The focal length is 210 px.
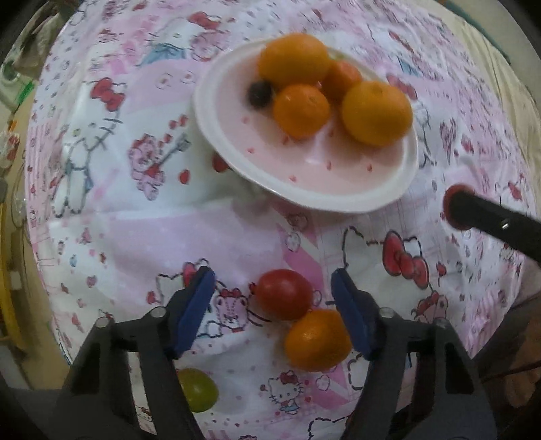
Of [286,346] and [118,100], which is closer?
[286,346]

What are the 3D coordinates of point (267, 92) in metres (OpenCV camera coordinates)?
(-0.003, -0.101, 0.147)

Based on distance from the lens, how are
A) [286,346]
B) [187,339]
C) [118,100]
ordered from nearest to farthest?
1. [187,339]
2. [286,346]
3. [118,100]

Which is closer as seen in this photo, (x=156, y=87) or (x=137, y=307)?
(x=137, y=307)

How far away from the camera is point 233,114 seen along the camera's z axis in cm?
15.0

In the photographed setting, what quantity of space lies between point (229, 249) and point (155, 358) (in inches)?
3.50

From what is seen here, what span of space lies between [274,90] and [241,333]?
0.184m

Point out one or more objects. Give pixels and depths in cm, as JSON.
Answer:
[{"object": "green grape", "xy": [198, 389], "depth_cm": 8.9}, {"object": "red tomato", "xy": [284, 294], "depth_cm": 11.4}, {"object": "small orange fruit", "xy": [318, 338], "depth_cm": 9.8}, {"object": "dark grape", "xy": [259, 94], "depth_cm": 14.7}, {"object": "plate", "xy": [304, 198], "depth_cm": 11.8}]

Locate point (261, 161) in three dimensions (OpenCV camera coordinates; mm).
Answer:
(-7, -38, 140)

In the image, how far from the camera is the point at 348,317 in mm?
82

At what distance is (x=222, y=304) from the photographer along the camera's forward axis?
0.124m

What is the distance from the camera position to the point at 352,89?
0.136 meters

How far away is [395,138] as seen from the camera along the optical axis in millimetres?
134

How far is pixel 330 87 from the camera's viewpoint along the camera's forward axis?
0.154 m

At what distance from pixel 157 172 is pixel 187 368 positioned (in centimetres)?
13.9

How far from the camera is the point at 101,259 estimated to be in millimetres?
105

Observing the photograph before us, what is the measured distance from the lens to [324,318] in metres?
0.107

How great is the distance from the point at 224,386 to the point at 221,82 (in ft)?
0.762
